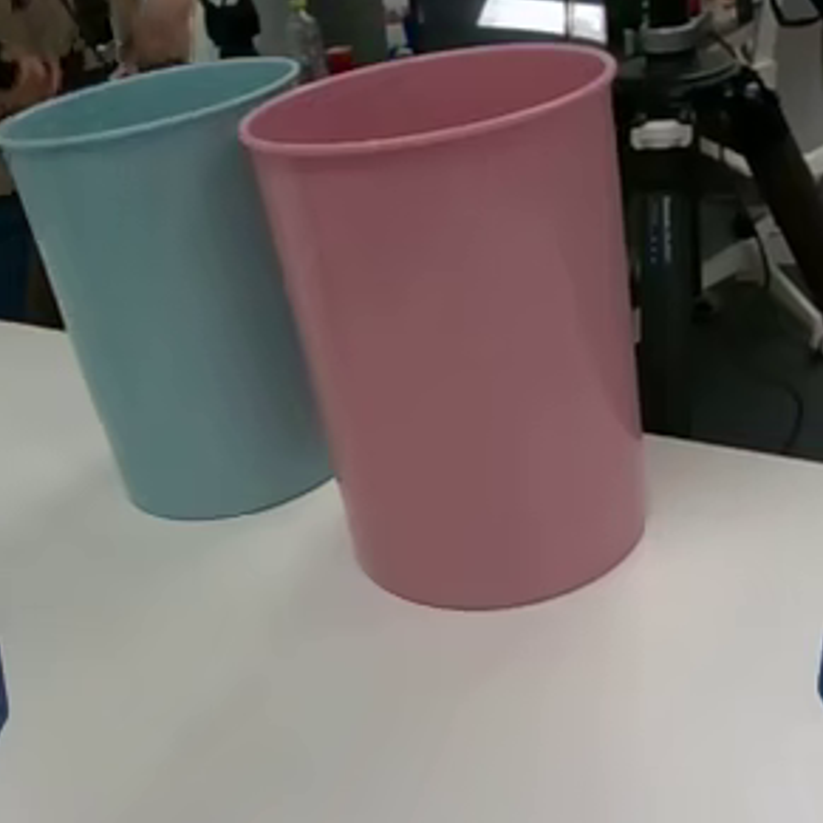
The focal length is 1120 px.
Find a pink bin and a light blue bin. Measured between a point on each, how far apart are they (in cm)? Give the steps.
Pink bin: at (459, 272), depth ≈ 43.5 cm
Light blue bin: at (151, 230), depth ≈ 54.3 cm
Gap in the image plane ≈ 14.8 cm
Depth gap = 54.3 - 43.5 = 10.8 cm
Total distance = √(gap in the image plane² + depth gap²) = √(14.8² + 10.8²) = 18.3 cm
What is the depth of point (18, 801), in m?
0.439
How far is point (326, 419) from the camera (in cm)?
51.2
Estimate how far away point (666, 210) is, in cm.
79.9
